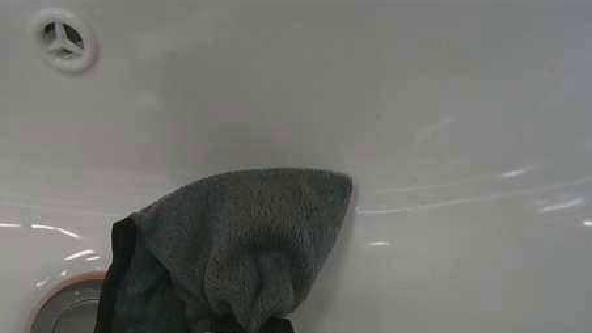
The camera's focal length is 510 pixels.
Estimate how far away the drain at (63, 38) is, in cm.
19.2
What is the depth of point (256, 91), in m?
0.206
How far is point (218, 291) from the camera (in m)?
0.174
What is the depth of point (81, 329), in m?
0.242
